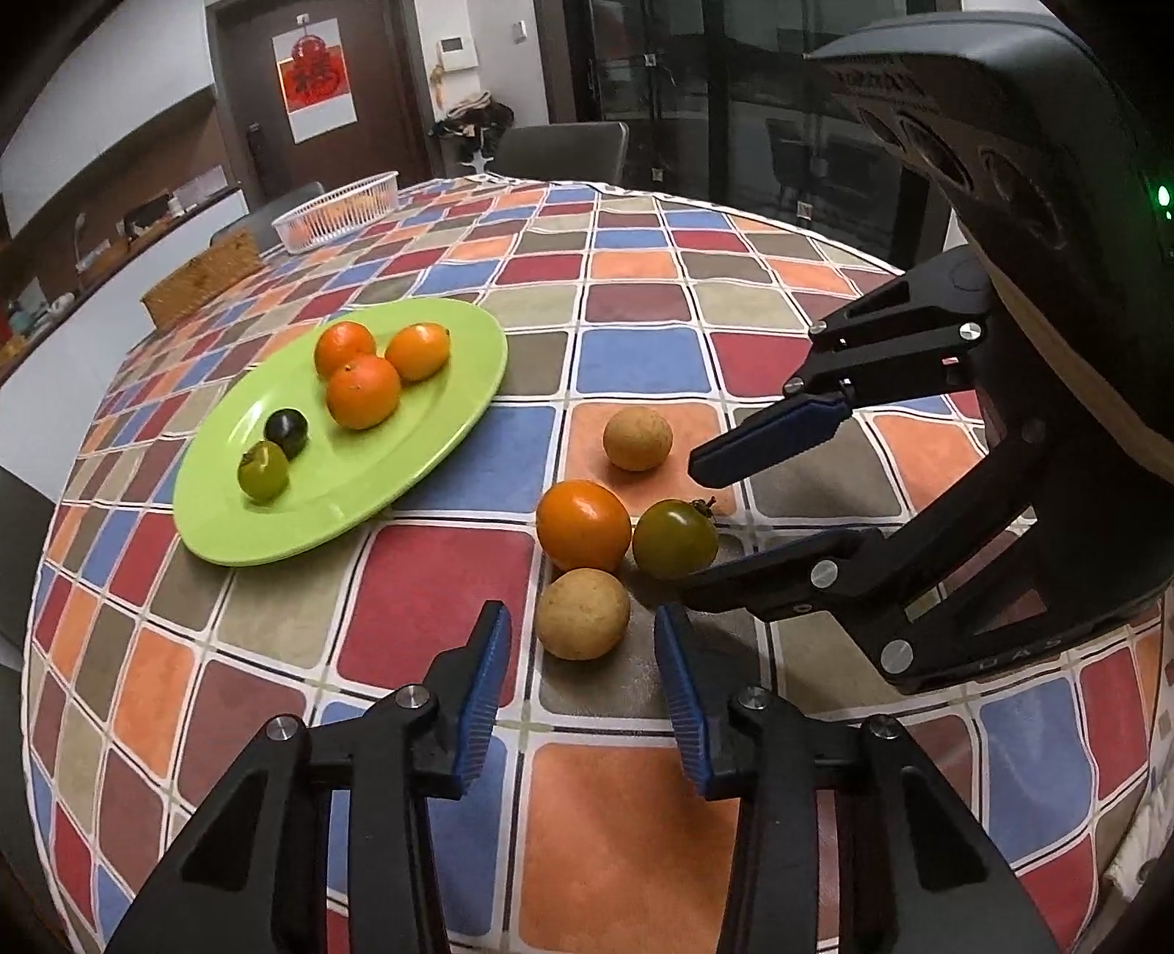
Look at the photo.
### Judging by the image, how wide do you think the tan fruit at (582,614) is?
approx. 2.7 centimetres

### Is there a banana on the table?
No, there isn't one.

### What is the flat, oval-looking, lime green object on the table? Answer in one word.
Plate

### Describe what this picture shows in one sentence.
Two black grippers with blue-lined fingers reach toward small round fruits on a table with a colorful checkered cloth, beside a green plate holding more fruit.

